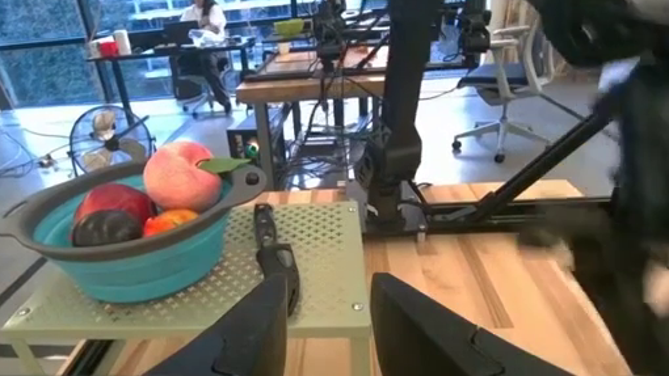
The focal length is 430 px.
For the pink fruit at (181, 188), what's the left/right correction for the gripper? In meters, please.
About 0.117 m left.
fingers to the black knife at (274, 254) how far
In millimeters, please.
The black knife at (274, 254) is 292 mm away.
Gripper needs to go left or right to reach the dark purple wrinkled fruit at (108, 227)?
I'd say left.
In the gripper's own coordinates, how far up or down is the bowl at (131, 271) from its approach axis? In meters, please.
The gripper should go 0.098 m down.
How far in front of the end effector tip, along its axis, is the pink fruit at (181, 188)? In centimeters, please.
28.0 cm or so.
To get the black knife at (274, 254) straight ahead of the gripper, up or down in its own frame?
It's down in the gripper's frame.
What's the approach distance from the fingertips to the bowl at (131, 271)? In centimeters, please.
Approximately 20.1 cm.
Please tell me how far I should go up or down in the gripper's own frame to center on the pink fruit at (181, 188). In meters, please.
Go 0.052 m down.
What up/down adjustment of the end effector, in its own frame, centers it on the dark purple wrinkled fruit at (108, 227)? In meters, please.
The gripper should go 0.066 m down.
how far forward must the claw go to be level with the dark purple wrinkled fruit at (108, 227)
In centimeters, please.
The dark purple wrinkled fruit at (108, 227): 21.5 cm.
